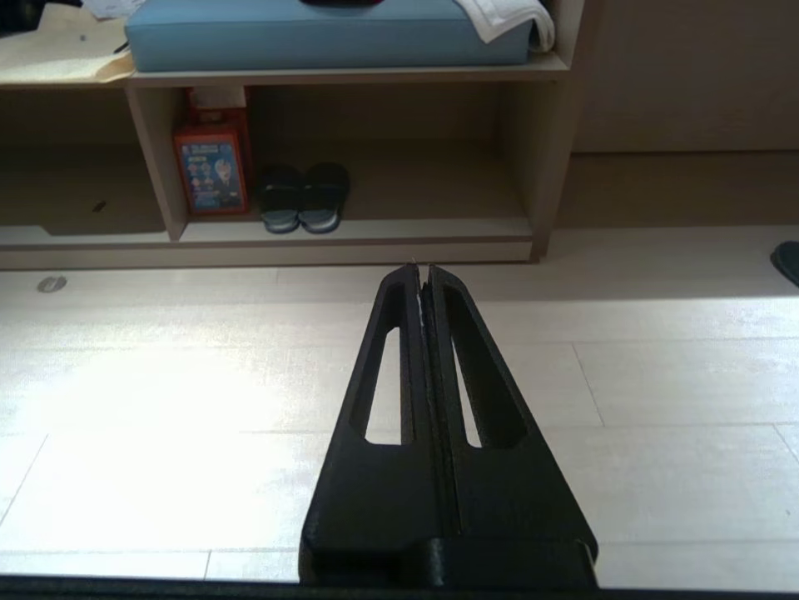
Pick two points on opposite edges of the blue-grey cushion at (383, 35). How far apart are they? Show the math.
True size: about 69.6 cm
Edge pixels: (127, 35), (528, 35)
Size in the image = 528 - 127 = 401 px
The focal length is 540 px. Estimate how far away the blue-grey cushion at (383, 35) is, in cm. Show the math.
Depth = focal length * true size / size in the image = 540 * 69.6 / 401 = 93.7 cm
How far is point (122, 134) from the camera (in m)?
1.517
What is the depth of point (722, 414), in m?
0.920
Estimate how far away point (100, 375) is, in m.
0.993
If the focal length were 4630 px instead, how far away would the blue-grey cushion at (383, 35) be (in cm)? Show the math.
Depth = focal length * true size / size in the image = 4630 * 69.6 / 401 = 803.6 cm
